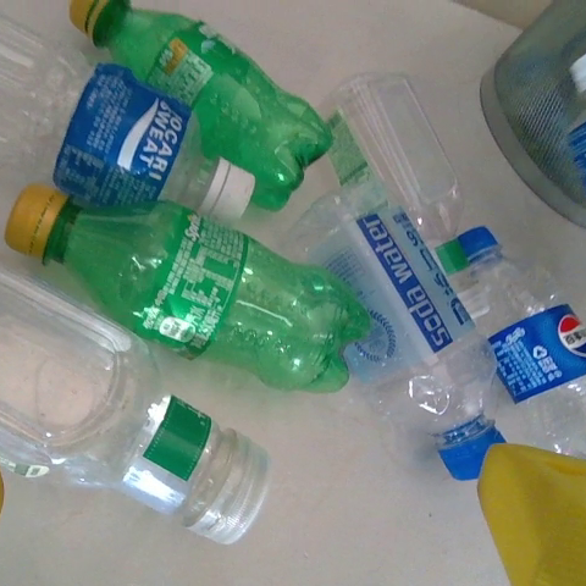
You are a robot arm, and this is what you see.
Camera's view: is rightward or leftward the way to push the yellow cap seen at (x=39, y=204) so it ends up touching the green bottle seen at (x=186, y=281)?
Options: rightward | leftward
Answer: rightward
Which way in the image would the green bottle seen at (x=186, y=281) need to slide to cover the yellow cap seen at (x=39, y=204), left or right?
Options: right | left
Answer: left
Suppose the yellow cap seen at (x=39, y=204) and the blue cap seen at (x=476, y=241) were shifted, keeping their distances from the camera, so it looked straight through both. Which would be at the back, the blue cap seen at (x=476, y=241) or the yellow cap seen at (x=39, y=204)?
Options: the yellow cap | the blue cap
Answer: the blue cap
Would the blue cap seen at (x=476, y=241) need a longer hook than the green bottle seen at (x=186, y=281) to pull it in to the camera?
Options: no | yes
Answer: yes
